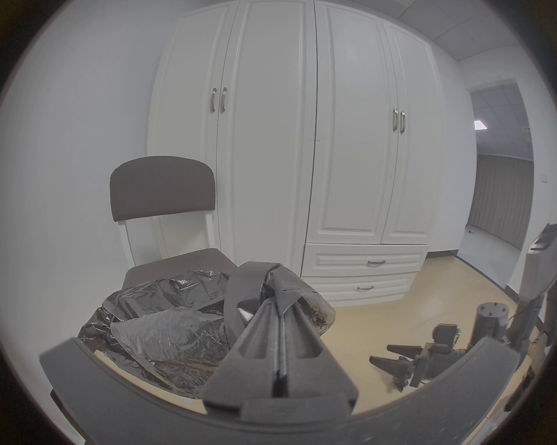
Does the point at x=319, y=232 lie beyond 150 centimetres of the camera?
No.
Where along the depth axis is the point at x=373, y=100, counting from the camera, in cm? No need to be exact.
47 centimetres.
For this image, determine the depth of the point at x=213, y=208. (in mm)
588 millimetres.
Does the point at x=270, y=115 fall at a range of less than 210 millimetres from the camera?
No.
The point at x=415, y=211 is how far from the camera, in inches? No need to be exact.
24 inches.
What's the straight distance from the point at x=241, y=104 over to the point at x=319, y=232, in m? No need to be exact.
0.64 metres.
